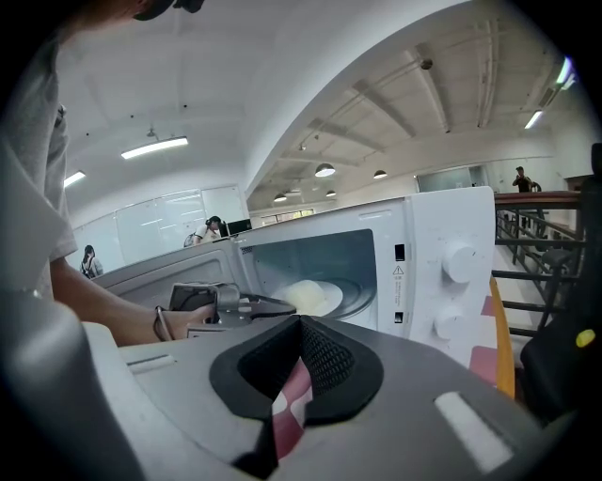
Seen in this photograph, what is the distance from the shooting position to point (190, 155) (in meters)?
2.488

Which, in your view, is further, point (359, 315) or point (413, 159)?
point (413, 159)

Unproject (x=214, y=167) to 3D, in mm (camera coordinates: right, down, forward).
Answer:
(-2074, -1808, 2869)

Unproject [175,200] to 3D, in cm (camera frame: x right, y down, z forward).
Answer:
(-284.1, -95.9, 251.7)

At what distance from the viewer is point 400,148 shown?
382.4 centimetres

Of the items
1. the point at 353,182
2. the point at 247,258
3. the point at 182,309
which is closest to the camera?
the point at 182,309

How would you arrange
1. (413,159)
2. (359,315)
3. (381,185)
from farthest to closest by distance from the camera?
1. (381,185)
2. (413,159)
3. (359,315)

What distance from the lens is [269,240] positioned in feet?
0.863

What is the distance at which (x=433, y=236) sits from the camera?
0.116 meters

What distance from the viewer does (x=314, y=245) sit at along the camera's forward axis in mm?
506

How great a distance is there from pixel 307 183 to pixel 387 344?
6056 mm

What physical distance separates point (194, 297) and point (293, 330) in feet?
0.552

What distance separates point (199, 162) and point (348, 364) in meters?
4.032

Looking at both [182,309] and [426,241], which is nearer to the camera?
[426,241]

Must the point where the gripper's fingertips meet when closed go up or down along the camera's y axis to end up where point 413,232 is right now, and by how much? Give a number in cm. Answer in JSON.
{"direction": "up", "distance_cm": 6.4}

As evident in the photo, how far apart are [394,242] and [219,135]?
4048 millimetres

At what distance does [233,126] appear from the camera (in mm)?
2466

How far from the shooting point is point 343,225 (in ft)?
0.617

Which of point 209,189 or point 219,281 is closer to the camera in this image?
point 219,281

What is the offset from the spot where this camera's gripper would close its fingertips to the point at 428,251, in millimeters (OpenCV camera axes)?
(141, -44, 15)

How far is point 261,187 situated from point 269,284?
16.210 feet

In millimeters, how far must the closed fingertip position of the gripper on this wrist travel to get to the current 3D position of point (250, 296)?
133

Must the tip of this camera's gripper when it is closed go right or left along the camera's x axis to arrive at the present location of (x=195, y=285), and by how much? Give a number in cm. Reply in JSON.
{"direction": "left", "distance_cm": 14.5}

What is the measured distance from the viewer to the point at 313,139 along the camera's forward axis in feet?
10.889

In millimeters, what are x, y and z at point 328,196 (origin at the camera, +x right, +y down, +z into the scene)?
(1156, -1972, 5840)

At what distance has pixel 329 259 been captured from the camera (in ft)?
1.604

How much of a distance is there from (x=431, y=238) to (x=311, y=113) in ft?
5.731
